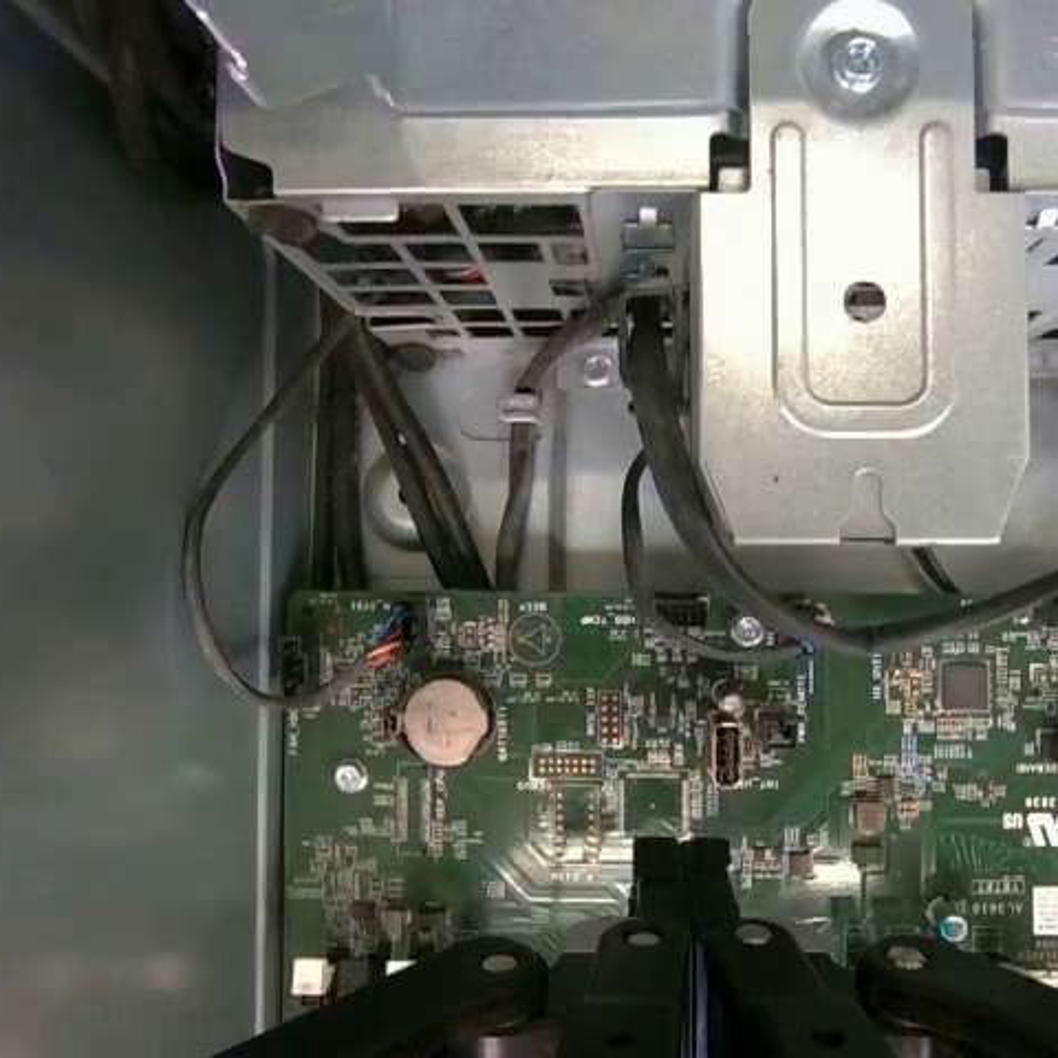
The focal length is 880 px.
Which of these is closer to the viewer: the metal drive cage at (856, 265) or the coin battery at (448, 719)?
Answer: metal drive cage
